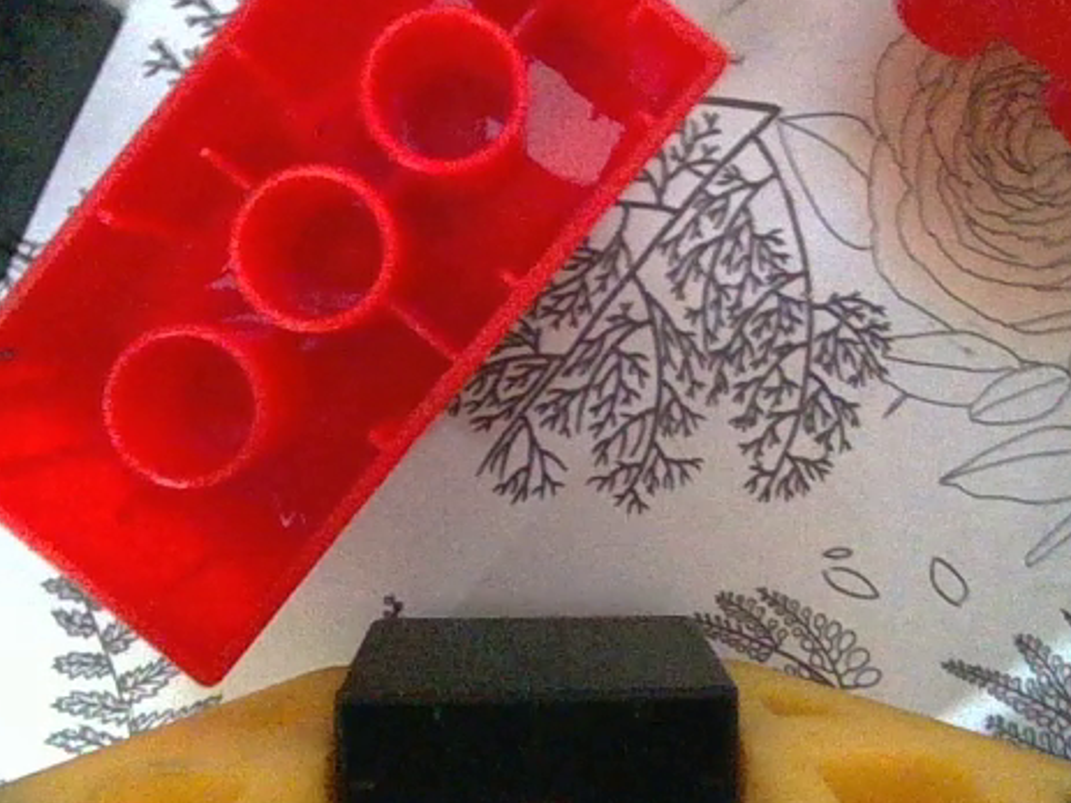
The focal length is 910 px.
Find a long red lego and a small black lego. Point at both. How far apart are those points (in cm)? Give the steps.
Long red lego: pixel (315, 237), depth ≈ 7.9 cm
Small black lego: pixel (535, 748), depth ≈ 7.2 cm
Offset across the image ≈ 4.6 cm
Depth offset = 7.9 - 7.2 = 0.7 cm
Total distance = sqrt(offset across the image^2 + depth offset^2) = sqrt(4.6^2 + 0.7^2) = 4.7 cm
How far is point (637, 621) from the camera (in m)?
0.090
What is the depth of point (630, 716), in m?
0.072
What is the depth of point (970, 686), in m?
0.095
